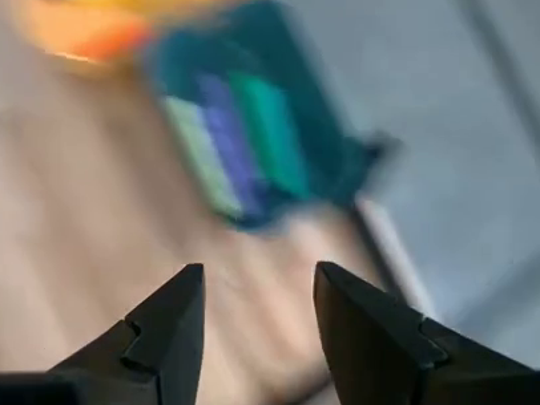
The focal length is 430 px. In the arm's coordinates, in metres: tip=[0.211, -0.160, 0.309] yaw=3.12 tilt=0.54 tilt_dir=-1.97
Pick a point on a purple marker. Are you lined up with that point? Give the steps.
Purple marker: pixel (225, 126)
Spot straight below the gripper: (161, 270)
Gap right in the image ≈ 0.060 m
Gap up in the image ≈ 0.145 m
Image right, in the arm's axes = (cos(yaw), sin(yaw)) = (cos(3.12), sin(3.12)) = (-1.000, 0.022)
Image up, in the arm's axes = (-sin(yaw), cos(yaw)) = (-0.022, -1.000)
Move = gap right × image right + gap up × image up = 0.060 × (-1.000, 0.022) + 0.145 × (-0.022, -1.000) = (-0.063, -0.144) m
Target = tip + move = (0.211, -0.160) + (-0.063, -0.144) = (0.148, -0.304) m
Length of the move = √((-0.063)² + (-0.144)²) = 0.157 m
Lined up (within 0.02 m)? 0.157 ≥ 0.02, so no
